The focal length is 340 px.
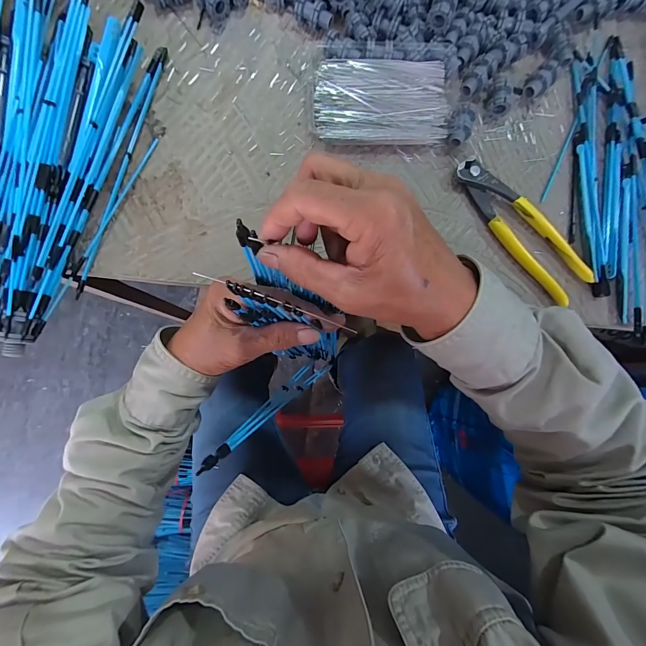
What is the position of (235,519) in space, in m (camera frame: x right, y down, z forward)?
(-0.115, 0.261, 0.451)

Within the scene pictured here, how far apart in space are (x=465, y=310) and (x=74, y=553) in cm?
31.2

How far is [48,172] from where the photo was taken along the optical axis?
27.6 cm

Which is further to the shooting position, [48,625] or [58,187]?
[58,187]

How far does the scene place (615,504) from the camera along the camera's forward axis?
21.7 cm

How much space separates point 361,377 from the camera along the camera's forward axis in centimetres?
52.9

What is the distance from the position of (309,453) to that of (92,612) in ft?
2.84

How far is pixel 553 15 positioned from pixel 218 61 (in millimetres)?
349

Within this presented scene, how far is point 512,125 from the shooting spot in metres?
0.35

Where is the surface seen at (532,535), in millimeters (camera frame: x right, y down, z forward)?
(140, 142, 227)

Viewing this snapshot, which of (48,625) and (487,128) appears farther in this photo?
(487,128)

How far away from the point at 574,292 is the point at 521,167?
13.6cm

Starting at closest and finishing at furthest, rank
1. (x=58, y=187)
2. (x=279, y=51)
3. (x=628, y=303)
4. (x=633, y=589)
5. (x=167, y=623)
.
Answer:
(x=633, y=589) → (x=167, y=623) → (x=58, y=187) → (x=628, y=303) → (x=279, y=51)

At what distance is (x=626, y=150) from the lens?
338mm

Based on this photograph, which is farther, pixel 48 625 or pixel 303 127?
pixel 303 127

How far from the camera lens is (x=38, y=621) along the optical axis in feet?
0.65

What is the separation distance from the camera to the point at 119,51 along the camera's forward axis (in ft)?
1.00

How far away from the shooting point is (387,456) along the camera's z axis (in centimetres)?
48.3

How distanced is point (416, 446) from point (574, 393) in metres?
0.34

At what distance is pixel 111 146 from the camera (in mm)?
321

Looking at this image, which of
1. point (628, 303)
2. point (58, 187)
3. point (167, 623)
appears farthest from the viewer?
point (628, 303)

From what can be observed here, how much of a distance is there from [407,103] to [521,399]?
29.5 centimetres

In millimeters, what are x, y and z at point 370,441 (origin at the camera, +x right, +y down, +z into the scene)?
(70, 174, 500)
